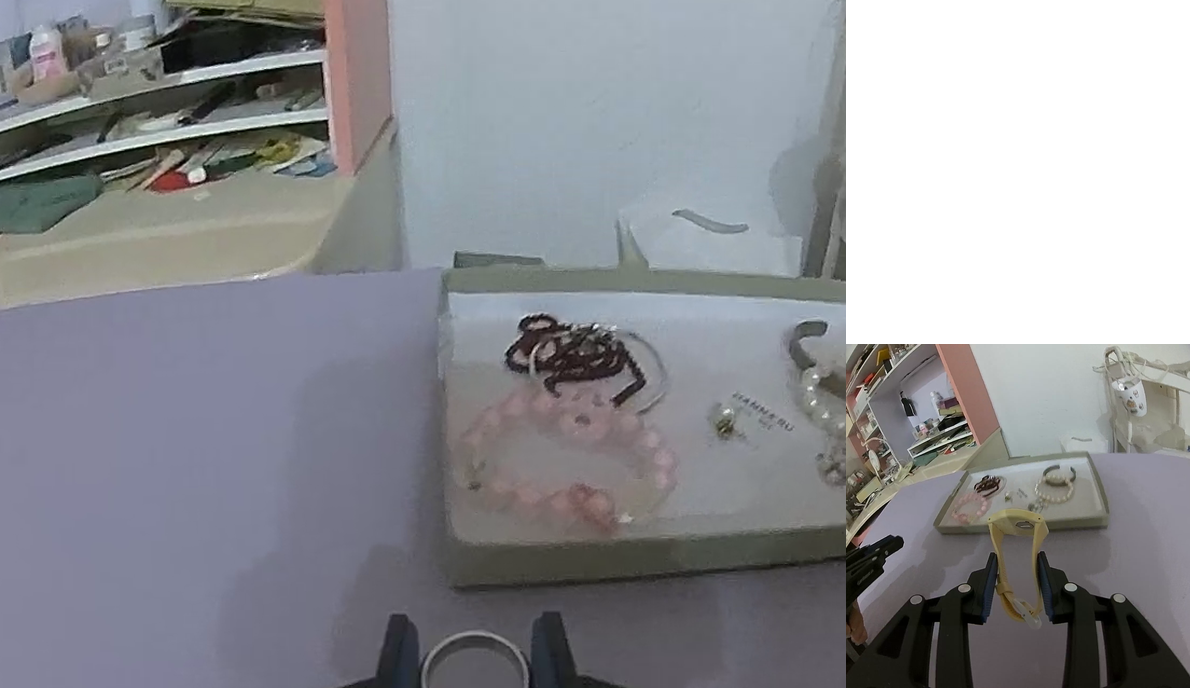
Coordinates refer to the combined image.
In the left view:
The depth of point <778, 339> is 13.4 in.
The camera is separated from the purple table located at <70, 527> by 9.9 in.
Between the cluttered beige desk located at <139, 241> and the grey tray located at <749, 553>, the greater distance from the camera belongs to the cluttered beige desk.
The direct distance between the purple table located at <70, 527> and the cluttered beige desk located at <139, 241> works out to 13.6 in.
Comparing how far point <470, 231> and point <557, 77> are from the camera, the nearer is point <557, 77>.
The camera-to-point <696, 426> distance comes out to 11.2 in.
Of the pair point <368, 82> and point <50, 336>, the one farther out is point <368, 82>.
